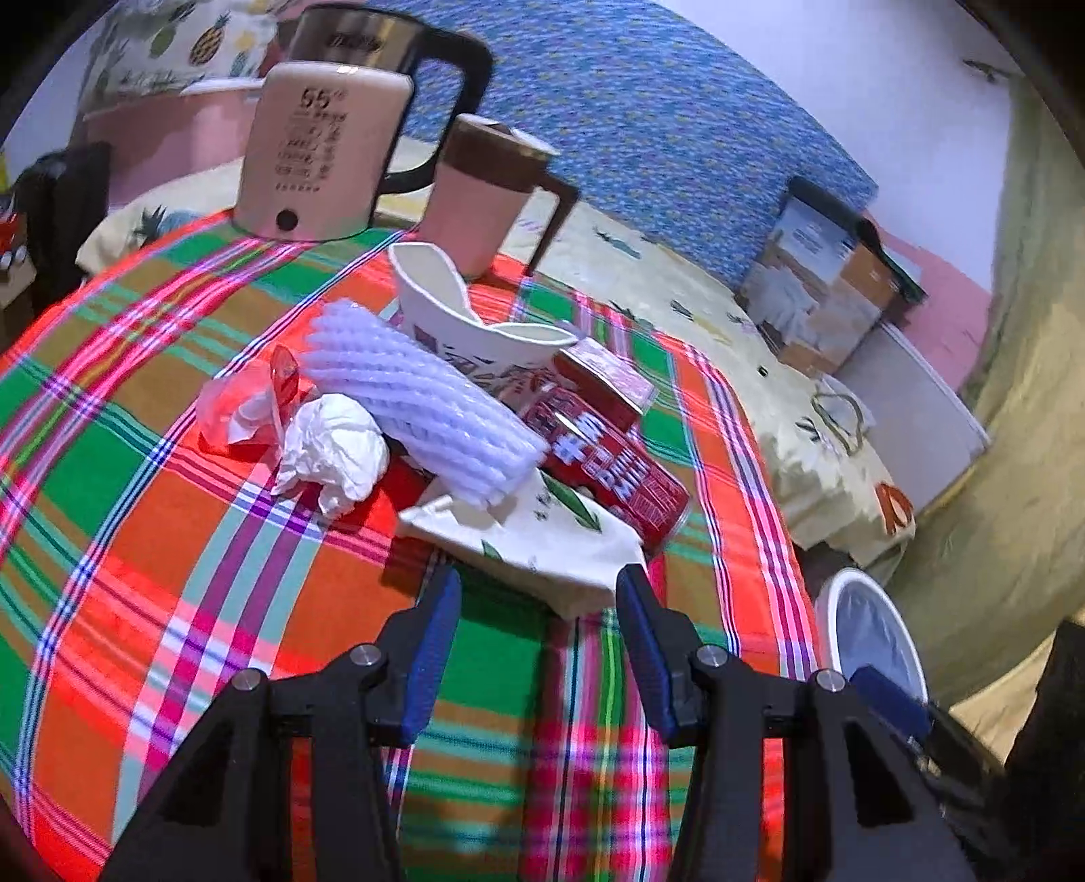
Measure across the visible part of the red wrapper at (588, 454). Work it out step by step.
Actual size ≈ 8.1 cm
Endpoints: (530, 405), (676, 529)
Apparent size = √((676 − 530)² + (529 − 405)²) = 192 px
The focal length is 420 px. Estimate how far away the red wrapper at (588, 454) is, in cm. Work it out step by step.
Distance from the camera = focal length × actual size / apparent size = 420 × 8.1 / 192 = 17.7 cm
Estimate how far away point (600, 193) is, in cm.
116.1
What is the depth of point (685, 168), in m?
1.068
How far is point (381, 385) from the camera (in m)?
0.144
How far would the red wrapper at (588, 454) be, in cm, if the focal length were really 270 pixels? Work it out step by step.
Distance from the camera = focal length × actual size / apparent size = 270 × 8.1 / 192 = 11.4 cm
